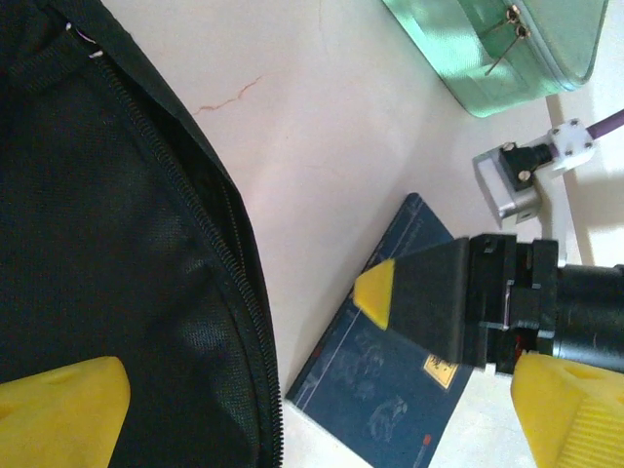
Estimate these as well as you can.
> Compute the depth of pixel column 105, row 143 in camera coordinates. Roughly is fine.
Estimated at 14 cm.
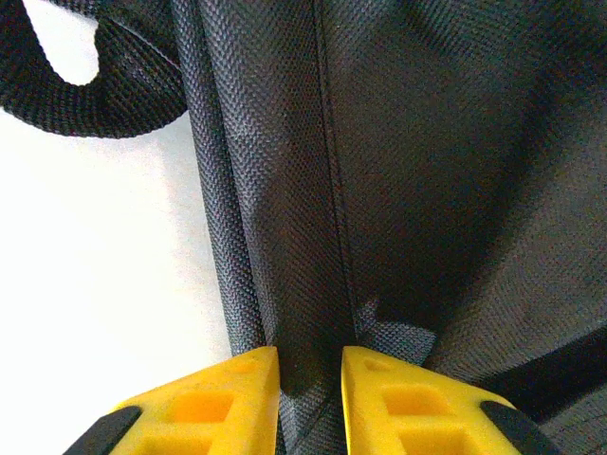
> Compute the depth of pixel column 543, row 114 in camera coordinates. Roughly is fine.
Estimated at 10 cm.
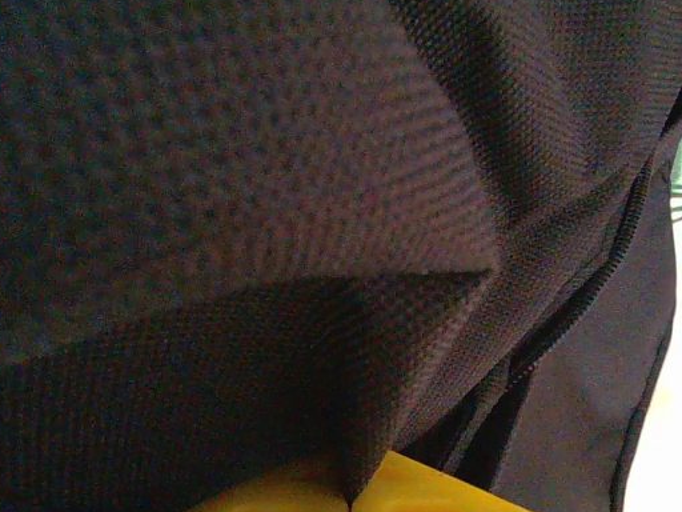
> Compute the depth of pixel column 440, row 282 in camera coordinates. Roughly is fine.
Estimated at 6 cm.
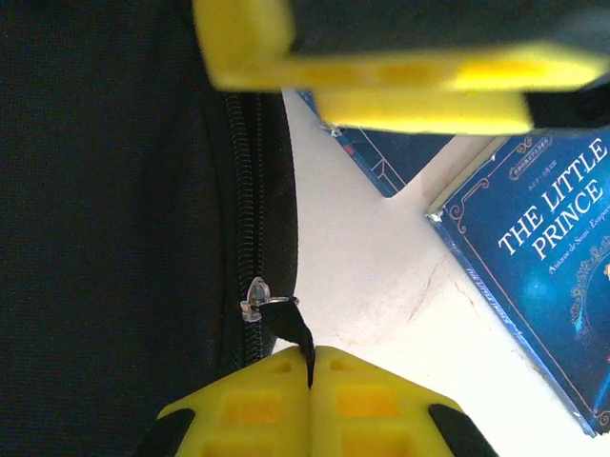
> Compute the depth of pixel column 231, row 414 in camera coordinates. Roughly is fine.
Estimated at 7 cm.
